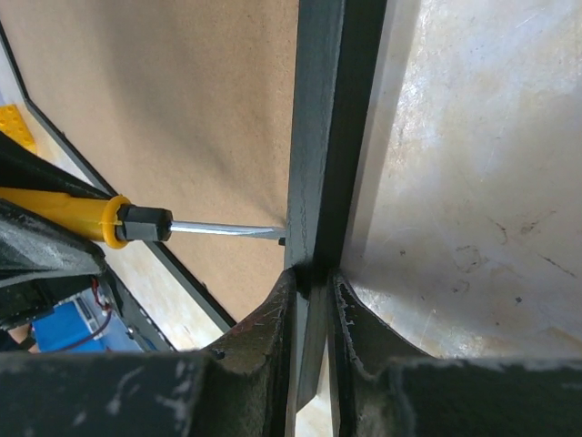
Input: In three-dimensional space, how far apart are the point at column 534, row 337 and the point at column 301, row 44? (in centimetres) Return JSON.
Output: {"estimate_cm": 9.7}
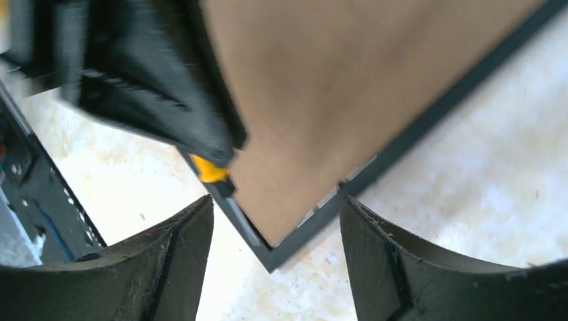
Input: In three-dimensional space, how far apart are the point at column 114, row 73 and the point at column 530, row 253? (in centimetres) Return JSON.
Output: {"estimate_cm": 28.5}
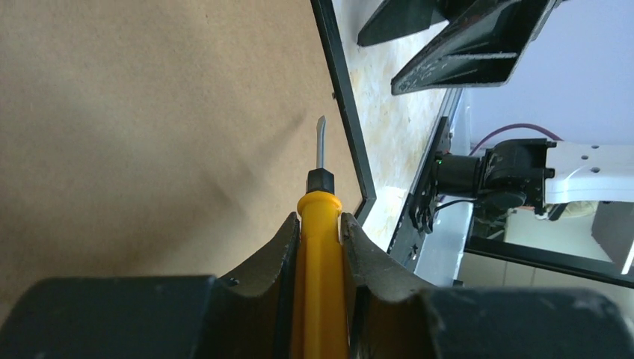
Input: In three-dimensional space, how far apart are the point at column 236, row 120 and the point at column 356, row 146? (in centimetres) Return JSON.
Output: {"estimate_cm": 12.2}
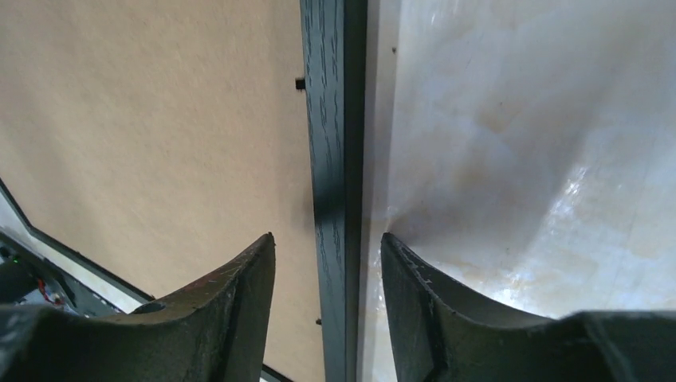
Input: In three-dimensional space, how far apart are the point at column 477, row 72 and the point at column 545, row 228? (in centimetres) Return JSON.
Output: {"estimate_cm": 5.5}
